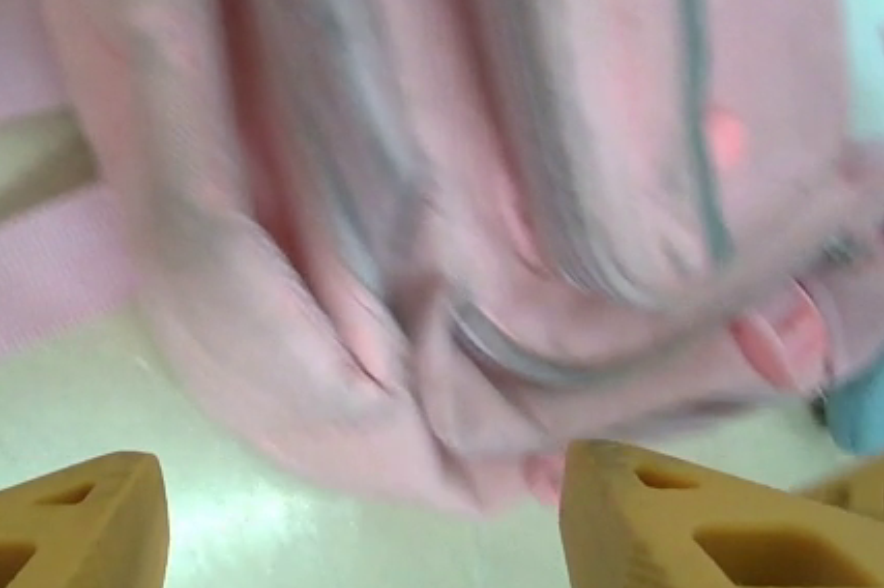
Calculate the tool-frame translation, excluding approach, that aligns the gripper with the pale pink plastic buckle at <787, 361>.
right 14.3 cm, down 10.0 cm
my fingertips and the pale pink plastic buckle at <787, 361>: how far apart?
23.2 cm
